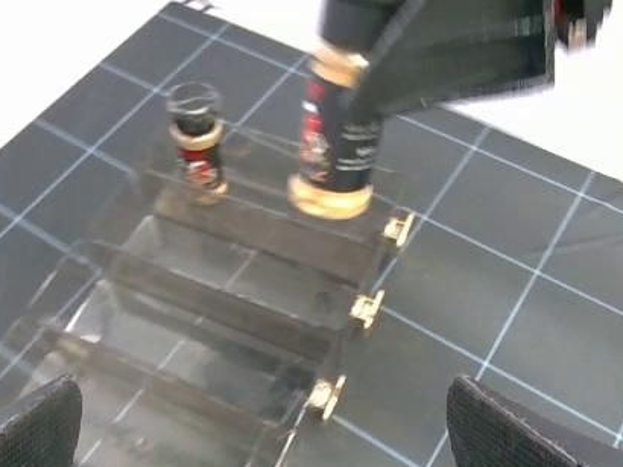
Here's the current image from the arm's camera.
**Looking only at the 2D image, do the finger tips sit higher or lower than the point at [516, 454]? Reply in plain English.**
The finger tips are higher in the 2D image.

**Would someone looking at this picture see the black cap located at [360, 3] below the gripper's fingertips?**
No.

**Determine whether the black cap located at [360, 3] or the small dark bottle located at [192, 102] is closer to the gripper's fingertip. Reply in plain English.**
The black cap is the closer one.

